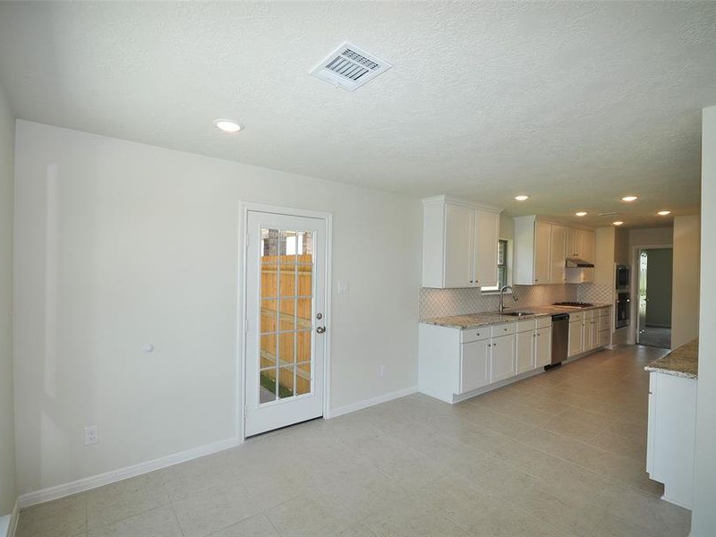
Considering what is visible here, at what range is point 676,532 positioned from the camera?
2.14m

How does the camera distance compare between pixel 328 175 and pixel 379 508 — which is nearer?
pixel 379 508

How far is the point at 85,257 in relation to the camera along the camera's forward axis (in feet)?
8.20

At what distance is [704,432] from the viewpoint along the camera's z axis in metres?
1.91

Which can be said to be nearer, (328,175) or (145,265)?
(145,265)

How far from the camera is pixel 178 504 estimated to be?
7.80 feet

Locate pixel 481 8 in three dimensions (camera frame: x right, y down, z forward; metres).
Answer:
(0.42, -0.89, 1.25)

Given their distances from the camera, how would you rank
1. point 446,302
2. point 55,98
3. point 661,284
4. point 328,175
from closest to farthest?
1. point 55,98
2. point 328,175
3. point 446,302
4. point 661,284

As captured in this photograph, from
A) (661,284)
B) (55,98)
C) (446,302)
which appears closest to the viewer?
(55,98)

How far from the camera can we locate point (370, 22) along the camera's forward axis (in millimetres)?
1325

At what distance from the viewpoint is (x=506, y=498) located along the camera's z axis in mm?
2451

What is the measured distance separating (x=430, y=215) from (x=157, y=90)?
334 cm

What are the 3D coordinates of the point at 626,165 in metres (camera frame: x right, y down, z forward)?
(2.23, -0.86, 3.03)

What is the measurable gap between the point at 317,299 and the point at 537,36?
278cm

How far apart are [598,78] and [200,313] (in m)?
2.99

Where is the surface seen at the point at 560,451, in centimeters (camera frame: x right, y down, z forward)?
(173, 156, 310)

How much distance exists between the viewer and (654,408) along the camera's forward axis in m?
2.56

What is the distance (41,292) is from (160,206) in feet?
3.06

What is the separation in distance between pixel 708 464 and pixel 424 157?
252 centimetres

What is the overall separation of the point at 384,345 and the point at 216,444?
1.99m

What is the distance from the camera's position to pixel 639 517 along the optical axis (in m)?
2.27

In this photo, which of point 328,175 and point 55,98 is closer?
point 55,98

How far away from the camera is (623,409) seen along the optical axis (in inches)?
159
